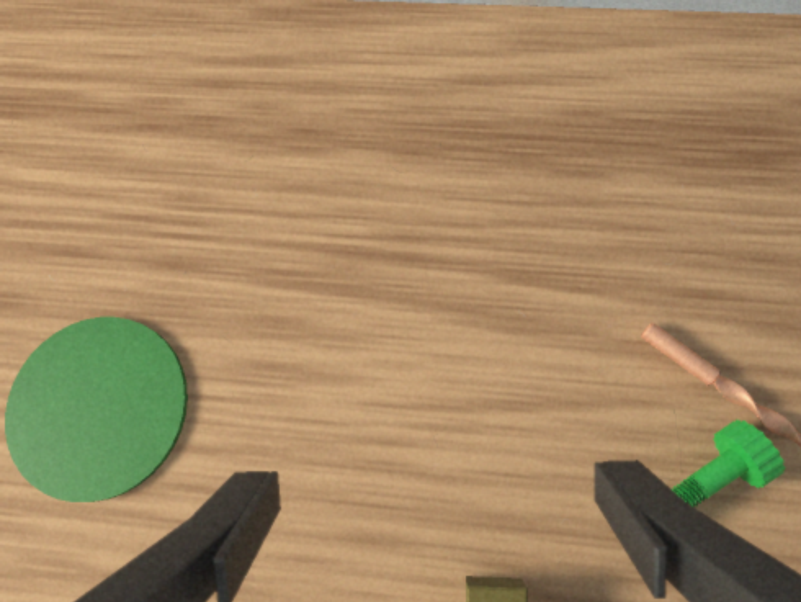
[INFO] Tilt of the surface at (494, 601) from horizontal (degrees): 0 deg
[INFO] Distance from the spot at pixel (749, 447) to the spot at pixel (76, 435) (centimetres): 32.0 cm
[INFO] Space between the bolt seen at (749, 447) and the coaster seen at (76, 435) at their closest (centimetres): 22.2 cm
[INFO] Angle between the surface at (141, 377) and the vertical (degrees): 90 deg
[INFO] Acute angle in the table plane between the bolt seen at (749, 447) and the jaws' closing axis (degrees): 30 deg
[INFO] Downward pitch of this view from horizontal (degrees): 73 deg
